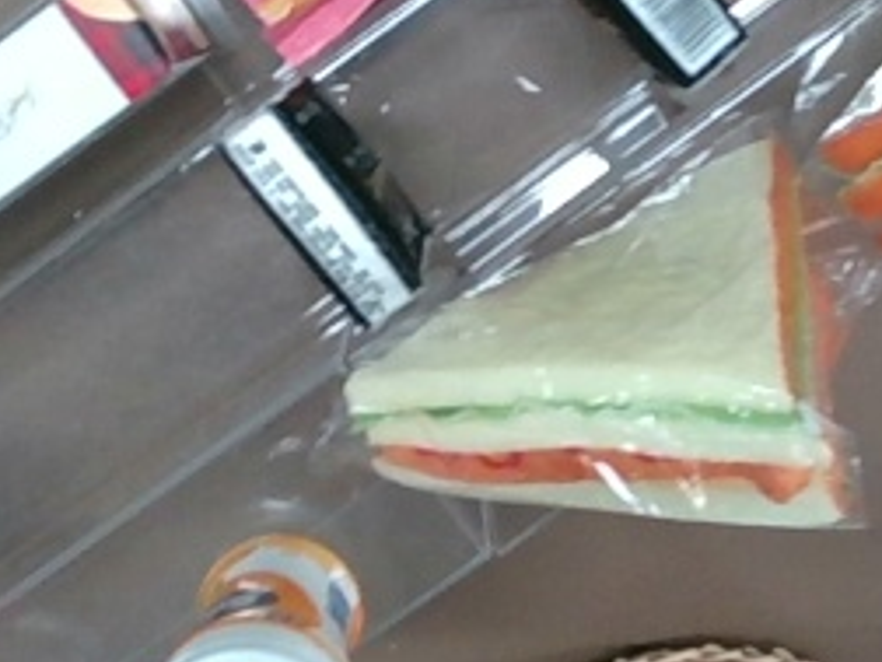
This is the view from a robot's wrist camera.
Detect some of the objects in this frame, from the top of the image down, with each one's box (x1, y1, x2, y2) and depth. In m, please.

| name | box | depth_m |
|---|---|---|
| small black box | [224, 84, 430, 326] | 0.411 |
| wrapped sandwich | [346, 140, 854, 525] | 0.326 |

